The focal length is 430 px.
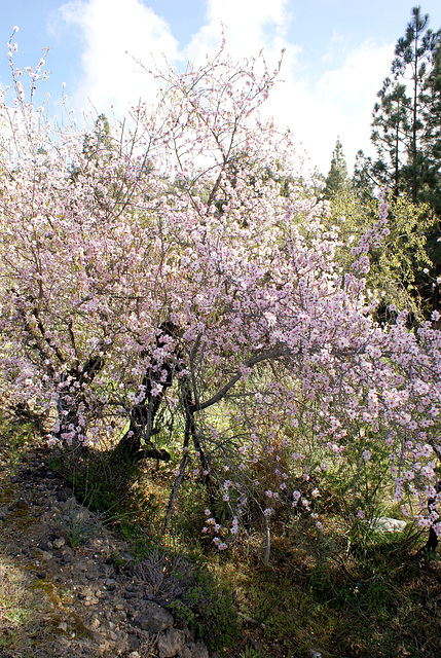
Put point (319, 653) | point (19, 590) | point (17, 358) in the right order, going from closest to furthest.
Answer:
point (19, 590) < point (319, 653) < point (17, 358)

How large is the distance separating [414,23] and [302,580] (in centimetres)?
2010

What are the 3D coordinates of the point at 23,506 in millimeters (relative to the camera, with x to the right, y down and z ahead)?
(-1862, 1673, 4020)

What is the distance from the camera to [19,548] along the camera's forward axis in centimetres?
347

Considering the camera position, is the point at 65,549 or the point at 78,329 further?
the point at 78,329

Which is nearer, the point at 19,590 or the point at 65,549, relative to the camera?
the point at 19,590

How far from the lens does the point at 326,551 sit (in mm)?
4516

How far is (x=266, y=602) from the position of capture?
13.2 feet

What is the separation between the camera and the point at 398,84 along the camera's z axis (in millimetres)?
17734

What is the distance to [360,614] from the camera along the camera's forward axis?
391 centimetres

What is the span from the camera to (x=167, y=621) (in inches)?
128

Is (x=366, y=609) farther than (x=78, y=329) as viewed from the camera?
No

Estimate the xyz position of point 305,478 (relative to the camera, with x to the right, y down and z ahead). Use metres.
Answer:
(1.01, 1.77, 5.04)

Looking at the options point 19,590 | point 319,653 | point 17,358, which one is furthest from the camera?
point 17,358

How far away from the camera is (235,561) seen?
443cm

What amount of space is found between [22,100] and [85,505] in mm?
4781

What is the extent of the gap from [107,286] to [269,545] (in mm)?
3269

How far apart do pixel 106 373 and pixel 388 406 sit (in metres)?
3.08

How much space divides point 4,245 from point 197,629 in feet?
13.9

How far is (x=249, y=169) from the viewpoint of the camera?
5562 mm

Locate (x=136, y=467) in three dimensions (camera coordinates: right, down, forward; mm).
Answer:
(-1015, 1665, 5129)

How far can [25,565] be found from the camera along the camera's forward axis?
10.9ft

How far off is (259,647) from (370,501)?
2.21 meters
